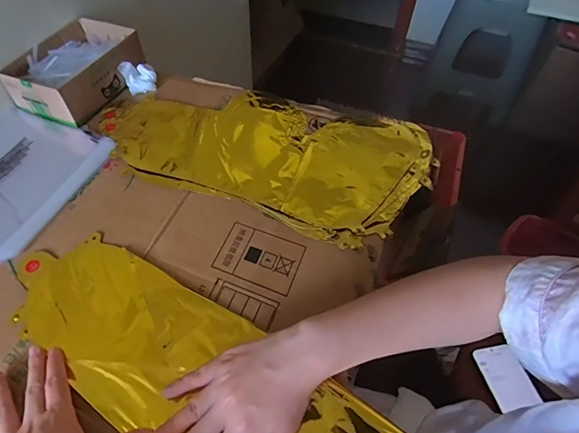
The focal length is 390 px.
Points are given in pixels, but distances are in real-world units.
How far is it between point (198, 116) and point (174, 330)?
32.9cm

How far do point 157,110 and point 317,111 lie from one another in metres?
0.250

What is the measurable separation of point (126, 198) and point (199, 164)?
4.15 inches

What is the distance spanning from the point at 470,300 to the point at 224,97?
1.495 feet

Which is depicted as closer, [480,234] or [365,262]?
[365,262]

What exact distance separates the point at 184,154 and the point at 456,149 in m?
0.660

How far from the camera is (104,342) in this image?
382mm

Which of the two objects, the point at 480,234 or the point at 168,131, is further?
the point at 480,234

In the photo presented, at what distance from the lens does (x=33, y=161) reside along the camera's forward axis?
0.522 m

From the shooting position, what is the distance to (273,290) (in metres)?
0.426

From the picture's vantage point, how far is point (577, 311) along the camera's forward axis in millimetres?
312

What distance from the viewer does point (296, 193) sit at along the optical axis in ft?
1.649

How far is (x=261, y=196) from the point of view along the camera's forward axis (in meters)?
0.498

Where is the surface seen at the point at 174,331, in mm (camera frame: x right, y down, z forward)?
(-116, 115, 392)

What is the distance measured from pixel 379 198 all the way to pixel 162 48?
640 mm

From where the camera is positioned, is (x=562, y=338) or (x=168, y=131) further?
(x=168, y=131)

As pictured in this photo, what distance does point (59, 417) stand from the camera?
320 mm

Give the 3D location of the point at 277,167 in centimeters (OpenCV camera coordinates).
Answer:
(-1.7, -6.6, 52.3)

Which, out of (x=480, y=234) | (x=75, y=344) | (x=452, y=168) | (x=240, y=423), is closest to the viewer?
(x=240, y=423)

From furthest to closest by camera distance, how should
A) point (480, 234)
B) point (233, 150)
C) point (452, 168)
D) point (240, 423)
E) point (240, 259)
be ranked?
point (480, 234) > point (452, 168) > point (233, 150) > point (240, 259) > point (240, 423)

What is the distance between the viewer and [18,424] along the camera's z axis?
324mm

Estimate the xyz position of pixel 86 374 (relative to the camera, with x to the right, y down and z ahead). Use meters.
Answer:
(-0.192, 0.149, 0.364)

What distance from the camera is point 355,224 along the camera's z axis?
1.575 ft
